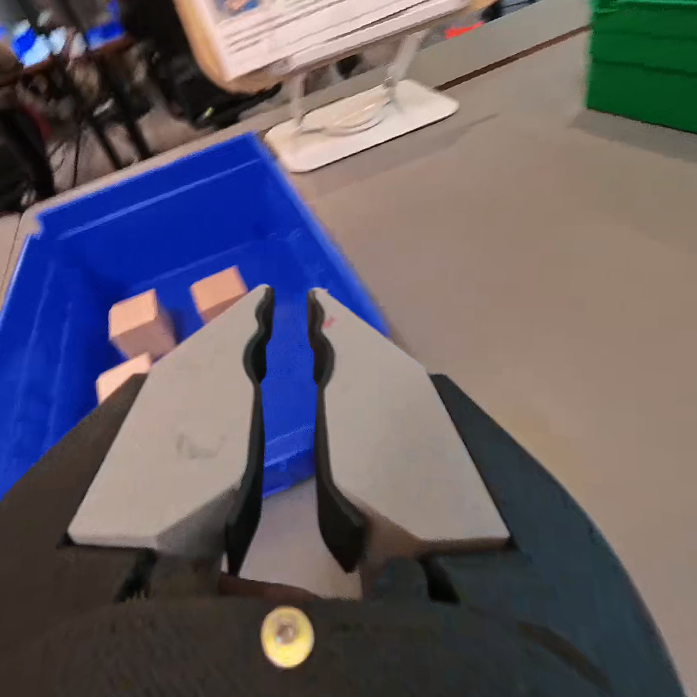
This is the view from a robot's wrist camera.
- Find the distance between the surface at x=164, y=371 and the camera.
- 9.1 centimeters
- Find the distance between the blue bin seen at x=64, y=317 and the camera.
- 32.4 centimeters
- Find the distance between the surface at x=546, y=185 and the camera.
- 42.2 centimeters
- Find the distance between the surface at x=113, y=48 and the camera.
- 168.0 centimeters
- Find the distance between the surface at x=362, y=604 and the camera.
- 5.5 centimeters
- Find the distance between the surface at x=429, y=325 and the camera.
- 33.5 centimeters
